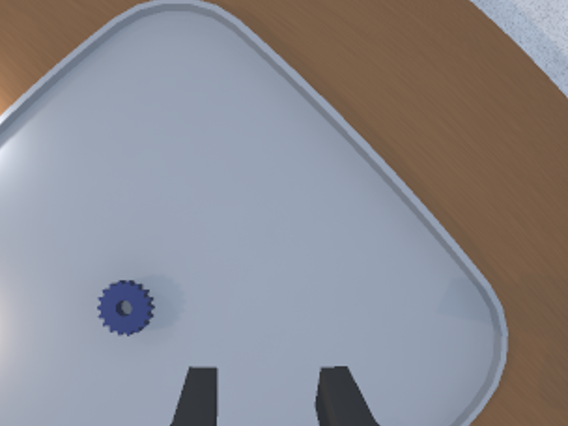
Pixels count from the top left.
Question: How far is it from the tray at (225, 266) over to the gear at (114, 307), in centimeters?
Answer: around 5.1 cm

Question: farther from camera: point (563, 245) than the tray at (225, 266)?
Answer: yes

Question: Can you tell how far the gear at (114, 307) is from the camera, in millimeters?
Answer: around 173 mm

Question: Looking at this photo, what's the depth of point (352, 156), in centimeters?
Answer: around 21.0 cm

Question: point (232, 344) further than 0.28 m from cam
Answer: no

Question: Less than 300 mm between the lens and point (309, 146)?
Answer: yes

